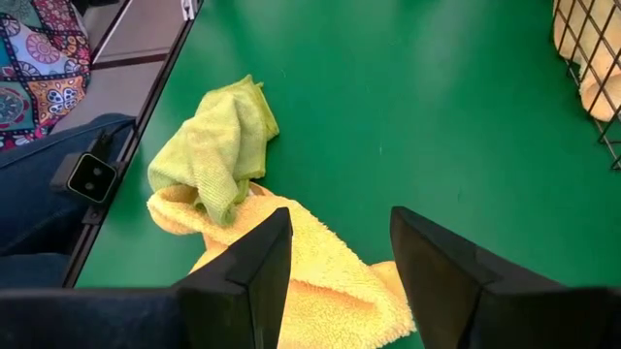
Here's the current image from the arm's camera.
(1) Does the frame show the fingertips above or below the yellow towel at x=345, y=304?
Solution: The fingertips appear above the yellow towel at x=345, y=304 in the frame.
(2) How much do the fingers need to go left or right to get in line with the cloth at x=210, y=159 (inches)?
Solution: Looks like 3.5 in to the left.
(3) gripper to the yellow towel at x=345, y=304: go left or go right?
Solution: Right, I think.
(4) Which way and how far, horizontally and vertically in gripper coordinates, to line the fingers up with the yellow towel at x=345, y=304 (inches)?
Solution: The gripper should go 0.5 in to the right and 4.1 in down.
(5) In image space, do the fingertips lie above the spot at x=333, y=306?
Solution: Yes.
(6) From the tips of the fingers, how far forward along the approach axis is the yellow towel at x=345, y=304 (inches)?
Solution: Something like 3.0 in.
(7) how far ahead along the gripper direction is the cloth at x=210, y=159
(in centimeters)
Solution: 13.9 cm ahead.
